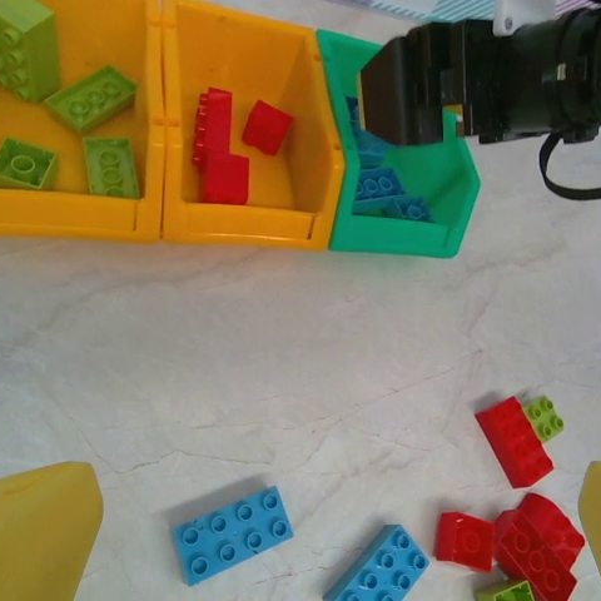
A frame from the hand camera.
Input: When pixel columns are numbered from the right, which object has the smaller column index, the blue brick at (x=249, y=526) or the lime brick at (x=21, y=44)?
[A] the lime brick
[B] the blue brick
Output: [B]
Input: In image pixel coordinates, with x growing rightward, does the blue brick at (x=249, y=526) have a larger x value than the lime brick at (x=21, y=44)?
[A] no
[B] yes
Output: [B]
